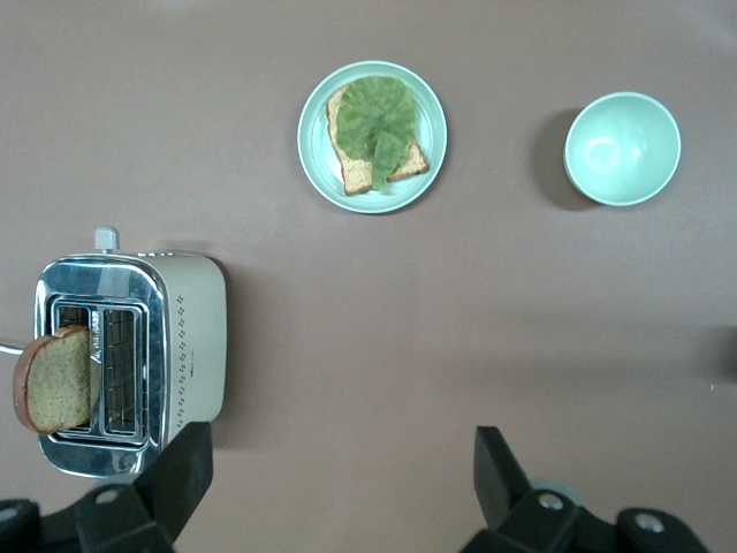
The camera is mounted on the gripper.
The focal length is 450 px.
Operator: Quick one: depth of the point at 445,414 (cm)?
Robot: Around 63.5 cm.
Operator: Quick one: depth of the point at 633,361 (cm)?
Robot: Around 60.9 cm.
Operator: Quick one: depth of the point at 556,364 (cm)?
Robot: Around 61.8 cm.
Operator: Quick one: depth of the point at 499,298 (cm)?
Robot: Around 61.8 cm.
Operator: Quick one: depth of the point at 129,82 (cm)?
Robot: Around 63.8 cm.
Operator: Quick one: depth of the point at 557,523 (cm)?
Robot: Around 9.6 cm.
